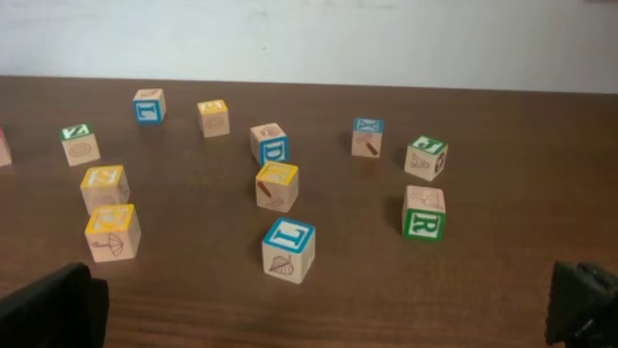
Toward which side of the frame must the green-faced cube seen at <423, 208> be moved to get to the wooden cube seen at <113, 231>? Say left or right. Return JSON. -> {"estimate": "left"}
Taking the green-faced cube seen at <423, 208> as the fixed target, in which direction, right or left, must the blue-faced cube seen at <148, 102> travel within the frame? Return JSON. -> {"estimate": "right"}
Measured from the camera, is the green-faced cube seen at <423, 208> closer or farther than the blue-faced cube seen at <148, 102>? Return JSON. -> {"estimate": "closer"}
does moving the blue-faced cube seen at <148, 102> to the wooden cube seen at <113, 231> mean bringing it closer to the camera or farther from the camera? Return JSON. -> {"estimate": "closer"}
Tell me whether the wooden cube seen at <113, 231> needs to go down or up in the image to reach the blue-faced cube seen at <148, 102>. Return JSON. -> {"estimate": "up"}
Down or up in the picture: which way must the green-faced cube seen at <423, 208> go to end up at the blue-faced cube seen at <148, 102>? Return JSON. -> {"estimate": "up"}
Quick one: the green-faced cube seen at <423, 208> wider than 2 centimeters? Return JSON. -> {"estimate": true}
